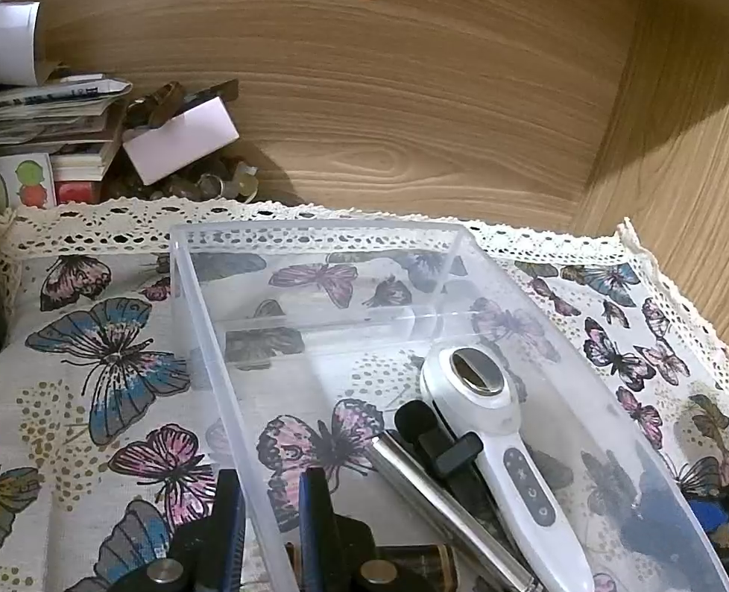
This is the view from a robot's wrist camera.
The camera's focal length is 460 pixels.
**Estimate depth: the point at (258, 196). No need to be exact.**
Around 391mm.

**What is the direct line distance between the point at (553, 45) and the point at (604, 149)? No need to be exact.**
My estimate is 149mm.

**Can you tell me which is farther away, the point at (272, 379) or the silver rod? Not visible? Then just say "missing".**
The point at (272, 379), it's more distant.

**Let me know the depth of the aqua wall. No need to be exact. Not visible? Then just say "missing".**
missing

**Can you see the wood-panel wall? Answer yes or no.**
yes

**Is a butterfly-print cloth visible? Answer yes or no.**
yes

